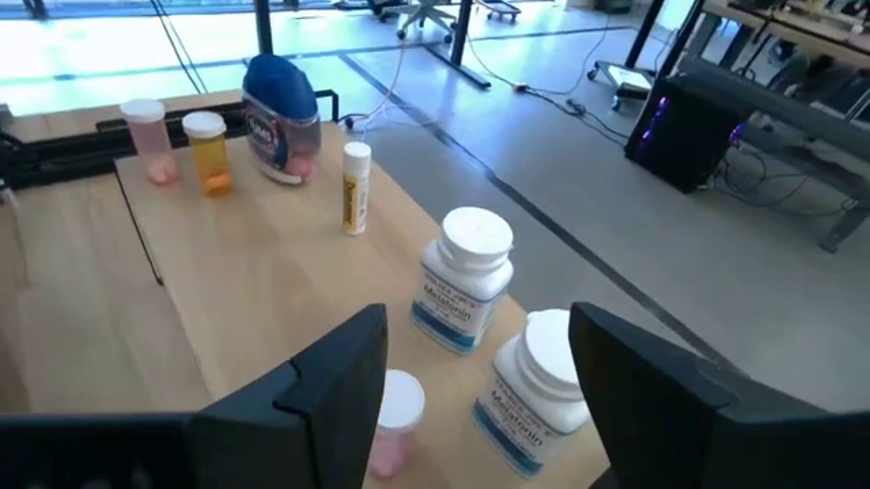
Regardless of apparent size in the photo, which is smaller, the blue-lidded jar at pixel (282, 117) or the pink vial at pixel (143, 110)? pink vial
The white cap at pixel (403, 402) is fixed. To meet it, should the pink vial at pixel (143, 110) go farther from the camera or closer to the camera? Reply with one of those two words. closer
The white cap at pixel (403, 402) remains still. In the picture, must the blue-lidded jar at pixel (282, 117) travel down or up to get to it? down
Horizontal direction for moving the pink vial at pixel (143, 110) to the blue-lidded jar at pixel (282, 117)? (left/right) right
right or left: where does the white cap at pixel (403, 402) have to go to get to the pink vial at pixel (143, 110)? left
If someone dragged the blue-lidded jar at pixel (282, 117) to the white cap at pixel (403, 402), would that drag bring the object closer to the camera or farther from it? closer
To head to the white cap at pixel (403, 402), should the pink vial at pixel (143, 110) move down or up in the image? down
